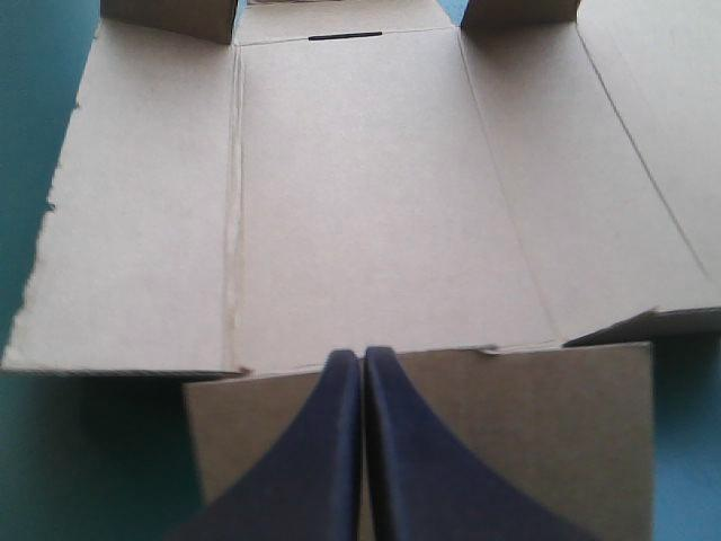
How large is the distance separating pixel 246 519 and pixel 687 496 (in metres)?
0.268

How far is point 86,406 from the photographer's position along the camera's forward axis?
0.275 m

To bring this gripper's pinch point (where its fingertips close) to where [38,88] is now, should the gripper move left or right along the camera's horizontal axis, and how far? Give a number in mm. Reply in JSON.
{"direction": "left", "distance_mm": 242}

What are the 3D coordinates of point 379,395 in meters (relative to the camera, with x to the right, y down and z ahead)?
(0.004, 0.026, 0.094)

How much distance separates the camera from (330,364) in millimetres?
107

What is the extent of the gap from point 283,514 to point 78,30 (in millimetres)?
518

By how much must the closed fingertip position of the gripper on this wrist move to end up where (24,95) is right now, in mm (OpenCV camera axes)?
(-250, -142, 301)

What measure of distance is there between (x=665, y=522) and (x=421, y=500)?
9.57 inches

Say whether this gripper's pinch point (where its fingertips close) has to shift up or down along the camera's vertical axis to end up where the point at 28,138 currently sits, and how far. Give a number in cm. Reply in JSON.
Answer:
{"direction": "up", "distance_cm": 10.5}

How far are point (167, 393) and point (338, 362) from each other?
0.663 ft

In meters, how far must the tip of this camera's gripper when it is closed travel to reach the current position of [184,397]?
0.186

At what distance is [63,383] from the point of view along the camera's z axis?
0.923 ft

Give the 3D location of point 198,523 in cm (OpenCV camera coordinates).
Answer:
(-1.7, 3.1, 6.2)

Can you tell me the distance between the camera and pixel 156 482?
0.254m

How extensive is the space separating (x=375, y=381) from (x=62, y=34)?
0.493 meters

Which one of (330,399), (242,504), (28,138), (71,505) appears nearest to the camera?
(242,504)

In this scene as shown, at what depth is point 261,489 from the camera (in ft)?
0.226

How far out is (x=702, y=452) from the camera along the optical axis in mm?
270

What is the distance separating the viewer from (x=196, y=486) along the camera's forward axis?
0.833 ft

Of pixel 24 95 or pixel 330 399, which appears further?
pixel 24 95

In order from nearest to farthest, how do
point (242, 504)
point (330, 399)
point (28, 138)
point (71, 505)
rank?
point (242, 504), point (330, 399), point (71, 505), point (28, 138)

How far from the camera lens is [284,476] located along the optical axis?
0.236 feet

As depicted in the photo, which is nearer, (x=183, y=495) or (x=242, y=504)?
(x=242, y=504)

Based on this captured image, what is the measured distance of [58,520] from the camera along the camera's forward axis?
0.799 feet

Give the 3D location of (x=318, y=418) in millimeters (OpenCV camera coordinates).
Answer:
(-6, 28, 87)

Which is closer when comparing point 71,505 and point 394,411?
point 394,411

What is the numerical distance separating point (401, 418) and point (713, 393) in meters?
0.273
